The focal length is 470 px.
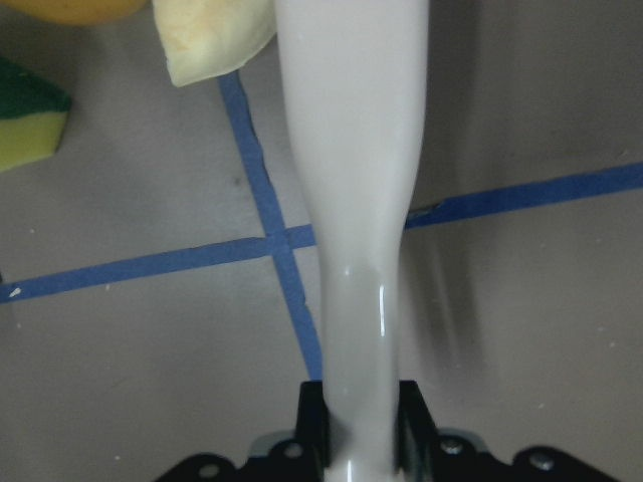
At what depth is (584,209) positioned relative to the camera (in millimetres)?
176

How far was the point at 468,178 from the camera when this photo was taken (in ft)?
0.585

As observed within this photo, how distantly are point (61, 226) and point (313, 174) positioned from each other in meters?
0.147

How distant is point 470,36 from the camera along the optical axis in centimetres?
16.0

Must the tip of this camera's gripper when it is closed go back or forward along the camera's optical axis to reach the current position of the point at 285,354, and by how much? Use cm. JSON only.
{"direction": "forward", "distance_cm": 6.2}

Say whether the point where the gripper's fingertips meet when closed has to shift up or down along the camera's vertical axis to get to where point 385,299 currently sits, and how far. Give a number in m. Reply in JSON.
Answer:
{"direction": "up", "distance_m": 0.042}

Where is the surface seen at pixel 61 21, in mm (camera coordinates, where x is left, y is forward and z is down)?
(95, 169, -81)

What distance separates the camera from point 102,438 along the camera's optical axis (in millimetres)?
264

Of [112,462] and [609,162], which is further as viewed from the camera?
[112,462]

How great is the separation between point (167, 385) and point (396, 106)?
7.49 inches

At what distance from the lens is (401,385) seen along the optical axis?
0.152m

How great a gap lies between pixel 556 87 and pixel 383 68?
0.080 meters

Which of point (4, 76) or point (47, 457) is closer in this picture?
point (4, 76)

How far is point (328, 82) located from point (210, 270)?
0.119 metres

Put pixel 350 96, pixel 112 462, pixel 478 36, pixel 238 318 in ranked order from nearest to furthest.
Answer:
pixel 350 96 → pixel 478 36 → pixel 238 318 → pixel 112 462

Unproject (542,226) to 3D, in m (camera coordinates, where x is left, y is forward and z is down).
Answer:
(-0.085, 0.181, -0.006)

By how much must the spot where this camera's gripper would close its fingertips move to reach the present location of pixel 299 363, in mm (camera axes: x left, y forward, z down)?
(23, 63, 0)

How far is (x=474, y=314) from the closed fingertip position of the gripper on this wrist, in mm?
71

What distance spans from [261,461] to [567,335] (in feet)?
0.482

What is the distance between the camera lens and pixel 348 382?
13.3 cm

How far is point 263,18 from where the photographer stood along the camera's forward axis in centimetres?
15.9

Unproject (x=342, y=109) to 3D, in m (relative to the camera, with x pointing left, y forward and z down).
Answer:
(-0.005, 0.120, -0.034)

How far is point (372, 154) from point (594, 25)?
0.096m

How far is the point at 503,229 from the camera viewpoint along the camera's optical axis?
0.603 ft

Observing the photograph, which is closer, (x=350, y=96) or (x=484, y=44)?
(x=350, y=96)

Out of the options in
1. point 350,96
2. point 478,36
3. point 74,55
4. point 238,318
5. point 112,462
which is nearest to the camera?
point 350,96

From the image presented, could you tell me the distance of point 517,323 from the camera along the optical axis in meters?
0.198
